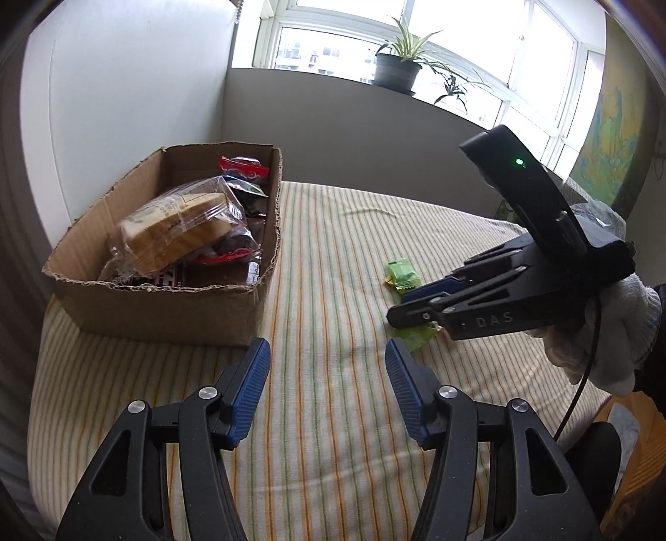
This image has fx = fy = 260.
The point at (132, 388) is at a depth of 11.5 cm.
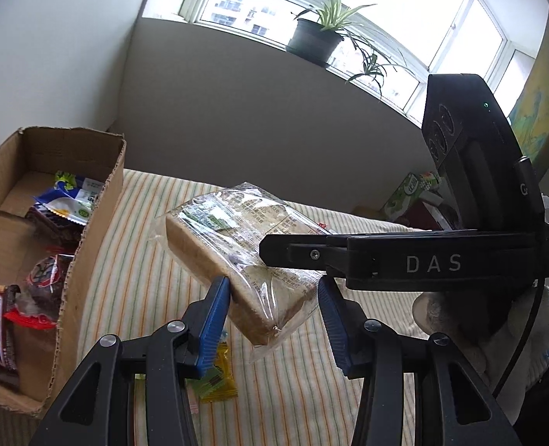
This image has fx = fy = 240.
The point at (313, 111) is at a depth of 65.6 cm.
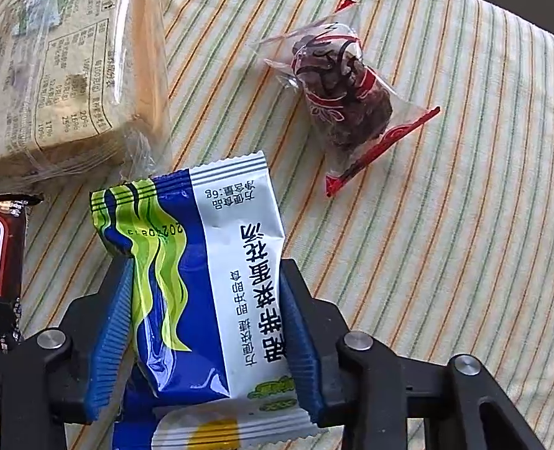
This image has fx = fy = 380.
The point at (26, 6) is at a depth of 14.1 cm.
